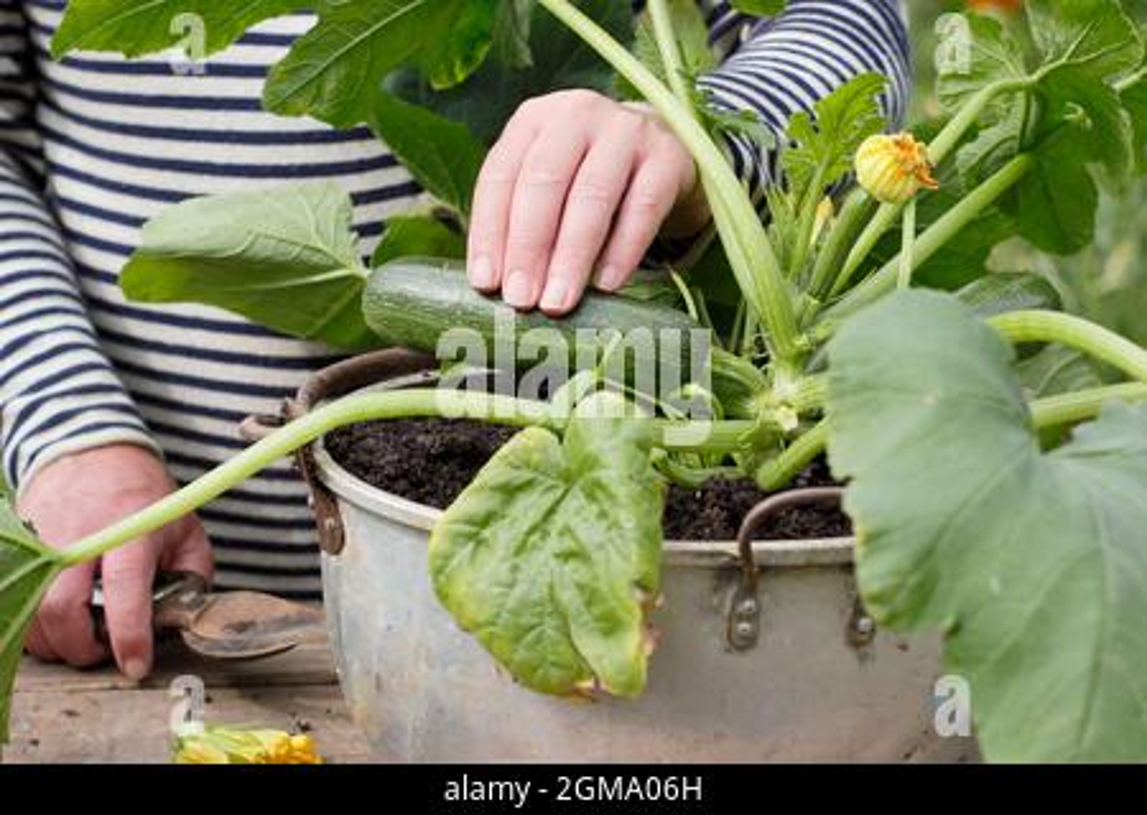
farther one between the thick green stem seen at <358, 416> and the garden trowel: The garden trowel.
farther one between the point at <551, 77> and the galvanised metal pot: The point at <551, 77>.
range the thick green stem seen at <358, 416> to the galvanised metal pot seen at <707, 663>: 0.21 m.
the point at <539, 609> distance to camera: 1.22 m.
distance from the point at <539, 609> to the garden trowel seen at <225, 620>: 0.37 m.
the point at <646, 192> distance to camera: 1.40 m.
3D dist the point at <554, 164> to the point at <551, 77>: 0.31 m.
